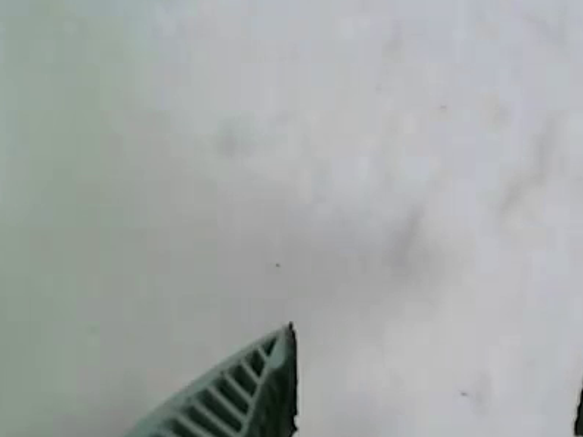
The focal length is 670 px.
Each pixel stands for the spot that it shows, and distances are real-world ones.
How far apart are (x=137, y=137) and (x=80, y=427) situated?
2.71 inches

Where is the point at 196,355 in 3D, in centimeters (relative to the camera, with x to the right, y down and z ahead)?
(-2.2, 3.2, 15.5)

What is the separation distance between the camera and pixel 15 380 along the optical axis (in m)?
0.16

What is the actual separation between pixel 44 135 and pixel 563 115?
123 mm

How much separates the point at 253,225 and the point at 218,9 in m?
0.05

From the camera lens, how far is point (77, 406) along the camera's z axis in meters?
0.16

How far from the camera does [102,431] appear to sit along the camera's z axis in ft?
0.51

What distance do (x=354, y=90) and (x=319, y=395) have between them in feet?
0.23

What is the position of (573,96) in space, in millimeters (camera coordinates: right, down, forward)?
(65, -28, 152)

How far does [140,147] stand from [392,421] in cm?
8.7

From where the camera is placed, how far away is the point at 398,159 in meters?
0.15

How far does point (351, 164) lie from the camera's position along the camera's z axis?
156 millimetres

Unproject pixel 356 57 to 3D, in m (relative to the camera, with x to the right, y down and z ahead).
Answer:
(0.015, -0.038, 0.158)

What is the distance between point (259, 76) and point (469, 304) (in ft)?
0.24

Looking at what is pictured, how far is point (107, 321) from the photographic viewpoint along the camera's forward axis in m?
0.16

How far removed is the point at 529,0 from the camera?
0.509 feet

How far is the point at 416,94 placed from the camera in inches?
6.14

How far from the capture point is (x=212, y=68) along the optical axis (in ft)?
0.53
